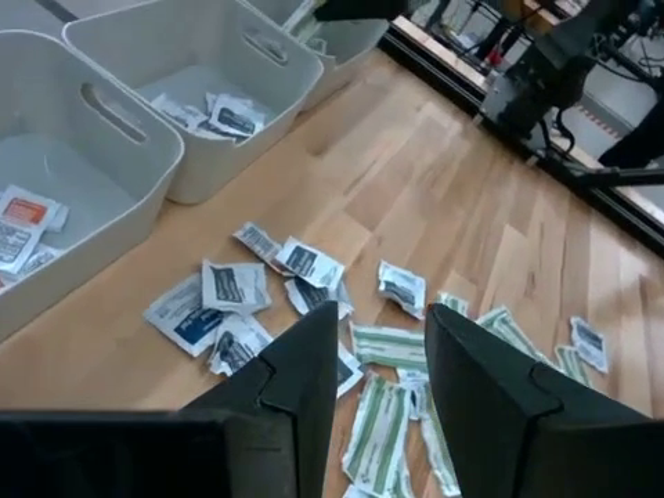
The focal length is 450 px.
(1) What's the distance to the surface at (159, 320) from the camera position?
Solution: 30.0 centimetres
(2) Camera-to-surface at (6, 259) range?
Solution: 27.6 centimetres
(3) The surface at (655, 317) closer than the surface at (504, 78)? Return a boolean.
Solution: true
(4) Tell me the distance from the camera to the surface at (238, 39).
Solution: 45.8 centimetres
(5) Estimate how far from the lens the surface at (280, 269) is.
Solution: 36.3 centimetres
